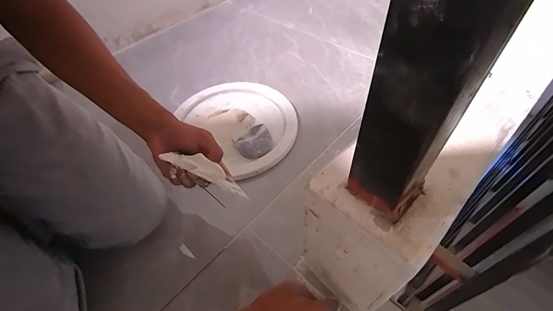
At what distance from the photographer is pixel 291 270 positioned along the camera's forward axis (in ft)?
1.54

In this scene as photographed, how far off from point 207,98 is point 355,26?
23.24 inches

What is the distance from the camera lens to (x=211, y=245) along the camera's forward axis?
50.6cm

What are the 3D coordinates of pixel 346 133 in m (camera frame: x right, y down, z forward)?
(0.157, -0.050, 0.640)

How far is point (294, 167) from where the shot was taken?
0.59 meters

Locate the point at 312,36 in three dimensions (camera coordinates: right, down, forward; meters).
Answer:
(0.118, -0.387, 0.926)

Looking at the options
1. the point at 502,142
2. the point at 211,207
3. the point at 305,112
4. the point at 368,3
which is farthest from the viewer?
the point at 368,3

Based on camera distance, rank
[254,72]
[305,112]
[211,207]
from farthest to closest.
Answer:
[254,72] → [305,112] → [211,207]

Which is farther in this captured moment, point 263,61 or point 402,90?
point 263,61

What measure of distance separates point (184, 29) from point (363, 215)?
1001mm

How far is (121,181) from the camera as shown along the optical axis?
0.45 meters

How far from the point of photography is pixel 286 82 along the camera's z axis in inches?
30.46

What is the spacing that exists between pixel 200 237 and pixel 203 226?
20mm

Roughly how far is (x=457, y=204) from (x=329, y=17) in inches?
36.65

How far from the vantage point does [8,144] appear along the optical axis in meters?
0.38

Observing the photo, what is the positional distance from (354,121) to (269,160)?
0.22 metres

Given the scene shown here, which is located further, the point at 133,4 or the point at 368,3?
the point at 368,3

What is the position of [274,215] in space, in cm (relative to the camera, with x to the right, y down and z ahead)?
(-0.3, 11.2, 53.0)

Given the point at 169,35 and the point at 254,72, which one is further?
the point at 169,35

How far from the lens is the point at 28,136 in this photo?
0.39 metres

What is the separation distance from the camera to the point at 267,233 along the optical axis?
0.51 meters

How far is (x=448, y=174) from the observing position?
0.938ft

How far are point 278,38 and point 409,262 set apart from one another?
2.750 ft
